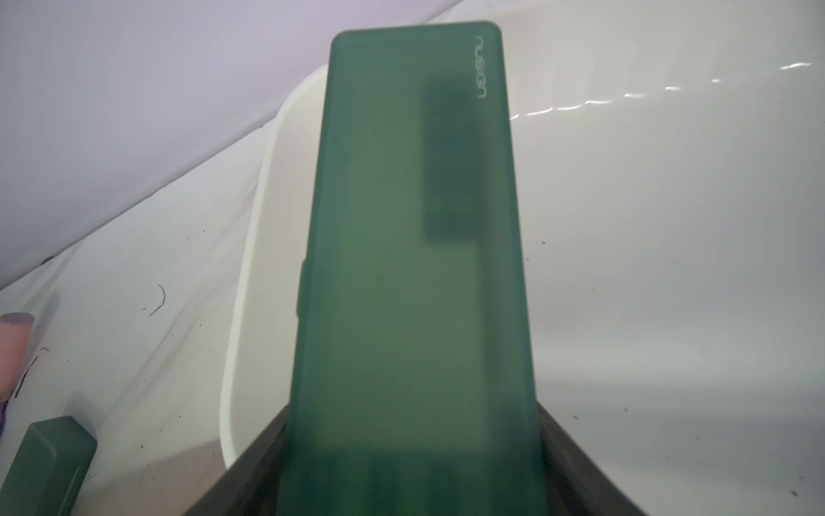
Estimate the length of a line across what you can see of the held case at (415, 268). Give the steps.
Real span ~ 6.9 cm
Edges: (302, 268), (523, 268)
Apparent span = 523 - 302 = 221 px
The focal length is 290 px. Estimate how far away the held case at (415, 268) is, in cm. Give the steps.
Depth = focal length * real span / apparent span = 290 * 6.9 / 221 = 9.1 cm
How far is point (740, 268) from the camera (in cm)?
15.2
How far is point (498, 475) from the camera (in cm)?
7.3
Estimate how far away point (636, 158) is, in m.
0.181
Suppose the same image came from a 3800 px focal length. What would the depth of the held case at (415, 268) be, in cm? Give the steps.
Depth = focal length * real span / apparent span = 3800 * 6.9 / 221 = 118.6 cm
